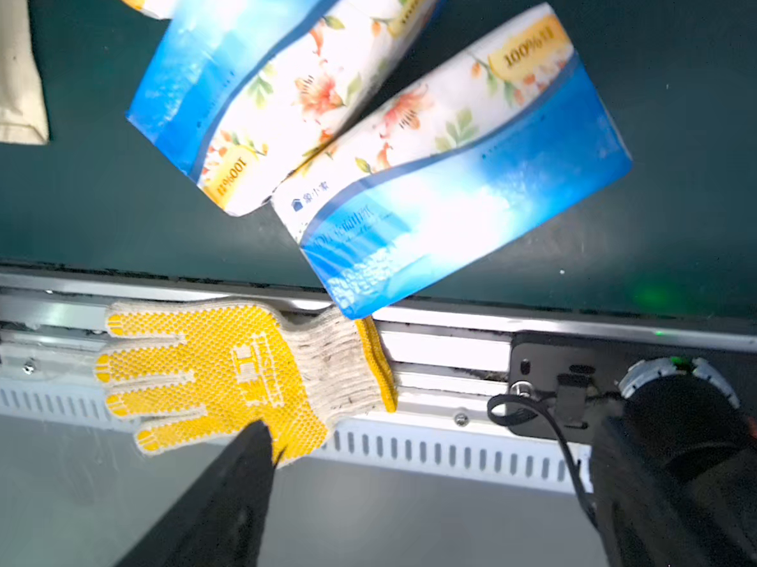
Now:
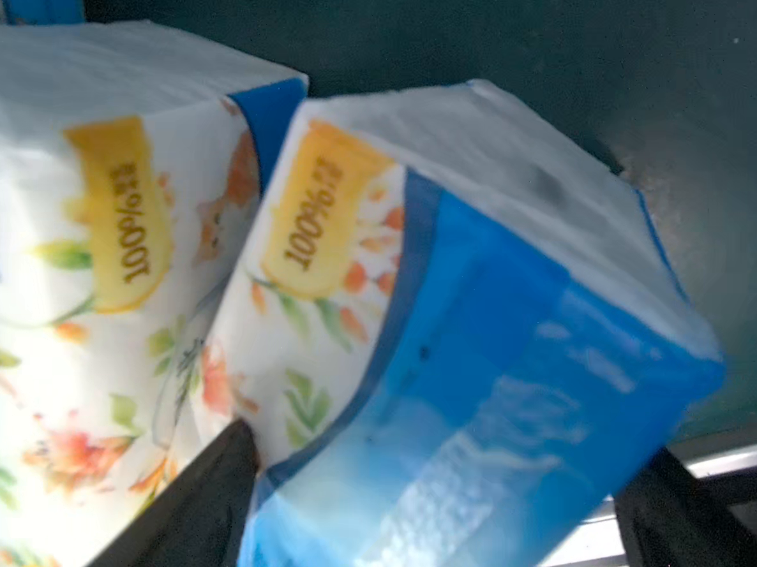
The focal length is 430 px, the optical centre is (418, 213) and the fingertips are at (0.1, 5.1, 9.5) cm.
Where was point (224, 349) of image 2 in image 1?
[429, 89]
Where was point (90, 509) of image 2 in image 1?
[306, 126]
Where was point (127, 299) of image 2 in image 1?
[395, 31]
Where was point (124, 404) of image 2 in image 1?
[356, 83]
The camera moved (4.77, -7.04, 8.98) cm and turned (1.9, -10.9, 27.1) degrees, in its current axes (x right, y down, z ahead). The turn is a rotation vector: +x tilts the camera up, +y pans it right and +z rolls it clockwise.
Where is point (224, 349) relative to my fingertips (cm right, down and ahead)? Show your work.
Match in image 1: (429, 89)
Lens distortion: small, but non-square pixels can throw off triangulation
Depth by eye ~ 8.7 cm
Right of the camera ~ -3.9 cm
Down from the camera ~ 2.6 cm
Offset = (right, down, depth) - fingertips = (-3.9, 2.6, 8.7) - (0.1, 5.1, 9.5) = (-4.0, -2.5, -0.8) cm
Would closing now pinch that exact spot? no
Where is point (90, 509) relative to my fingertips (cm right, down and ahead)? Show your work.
Match in image 1: (306, 126)
Lens distortion: small, but non-square pixels can throw off triangulation
Depth by eye ~ 9.0 cm
Right of the camera ~ -6.9 cm
Down from the camera ~ 5.8 cm
Offset = (right, down, depth) - fingertips = (-6.9, 5.8, 9.0) - (0.1, 5.1, 9.5) = (-7.0, 0.7, -0.5) cm
Would closing now pinch that exact spot? no
